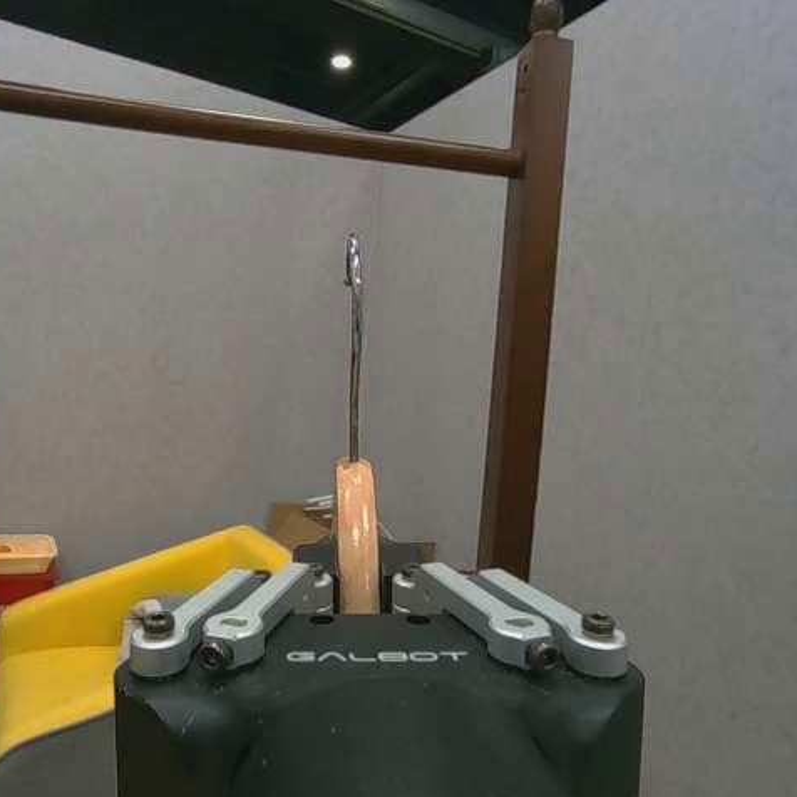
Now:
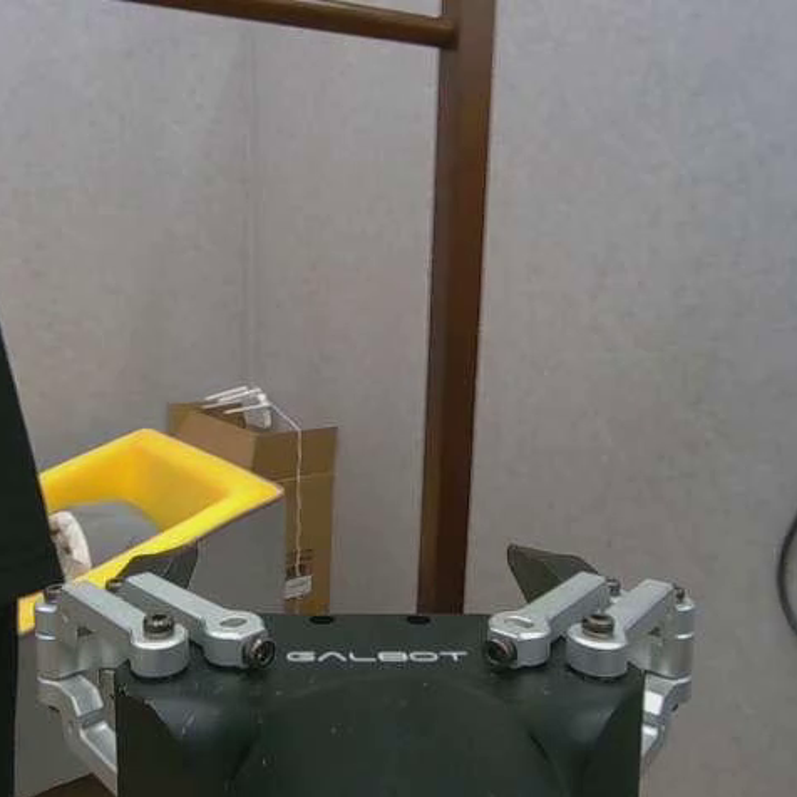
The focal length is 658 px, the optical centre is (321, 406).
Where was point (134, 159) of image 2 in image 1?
[261, 270]
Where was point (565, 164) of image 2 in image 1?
[683, 288]
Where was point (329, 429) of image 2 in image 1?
[426, 544]
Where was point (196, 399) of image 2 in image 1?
[299, 501]
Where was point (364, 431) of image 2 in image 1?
[462, 549]
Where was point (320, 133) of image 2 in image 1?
[437, 250]
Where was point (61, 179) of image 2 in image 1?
[193, 286]
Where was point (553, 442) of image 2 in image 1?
[666, 585]
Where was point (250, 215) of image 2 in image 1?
[366, 325]
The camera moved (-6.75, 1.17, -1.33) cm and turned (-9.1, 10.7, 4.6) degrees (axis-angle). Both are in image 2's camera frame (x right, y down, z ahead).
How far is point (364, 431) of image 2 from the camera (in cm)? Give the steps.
Same point in image 1: (462, 549)
Lens distortion: small
Without the rotation = (462, 549) rotated by (9.1, -10.7, -4.6) degrees = (342, 434)
Disparity in x = 342 - 364 = -22 px
Pixels from centre = 342 - 321 = 21 px
Depth = (focal length * move right - pixels from centre * move ahead) / disparity = (658 * (-6.75) - 21 * (-1.33)) / (-22) = (-4441.5 - (-27.93)) / (-22) = -4413.57 / (-22) = 200.6 cm
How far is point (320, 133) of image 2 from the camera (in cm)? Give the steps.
Same point in image 1: (437, 250)
Lens distortion: small
Without the rotation = (437, 250) rotated by (9.1, -10.7, -4.6) degrees = (298, 133)
Disparity in x = 298 - 320 = -22 px
Pixels from centre = 298 - 321 = -23 px
Depth = (focal length * move right - pixels from centre * move ahead) / disparity = (658 * (-6.75) - (-23) * (-1.33)) / (-22) = (-4441.5 - 30.59) / (-22) = -4472.09 / (-22) = 203.3 cm
